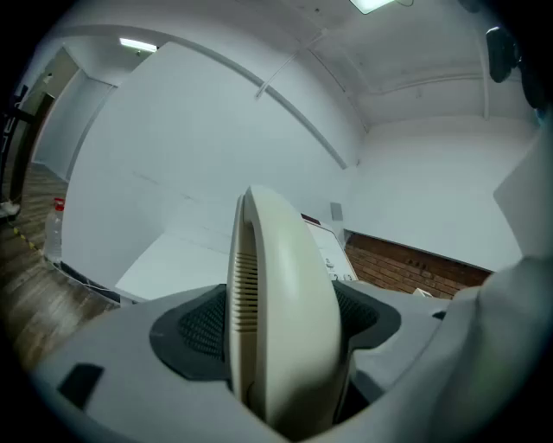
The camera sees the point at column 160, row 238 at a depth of 0.634 metres.
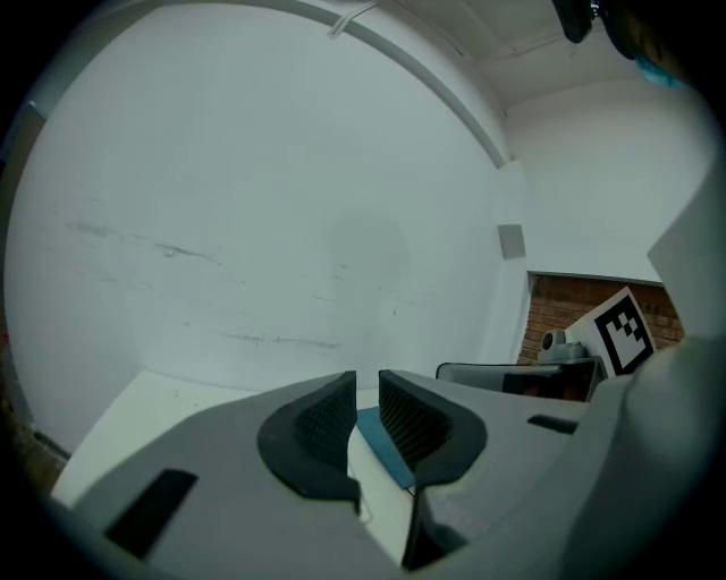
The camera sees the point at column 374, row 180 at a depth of 0.443 metres.
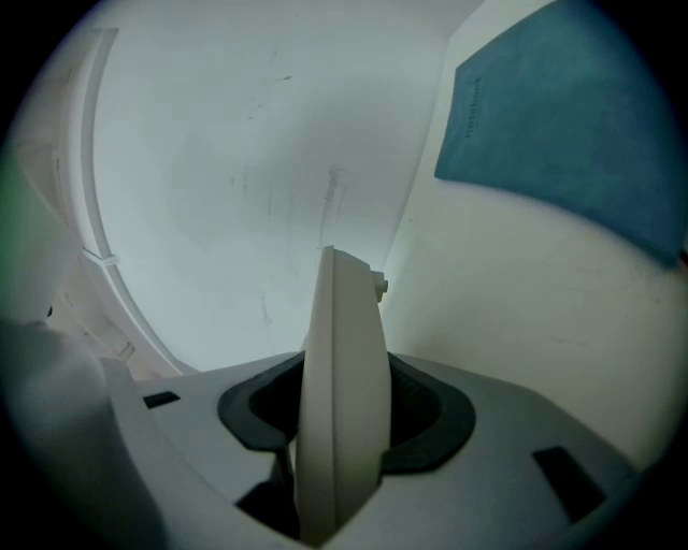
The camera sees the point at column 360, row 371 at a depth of 0.084 metres.
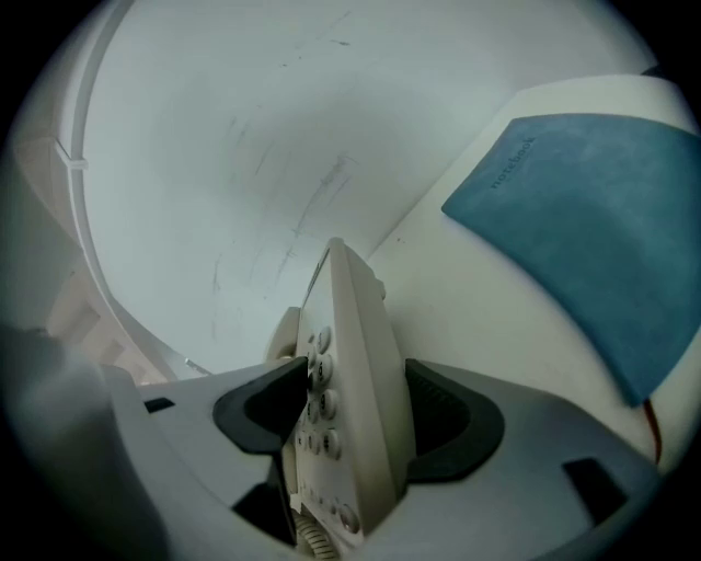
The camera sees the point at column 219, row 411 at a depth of 0.035 metres.
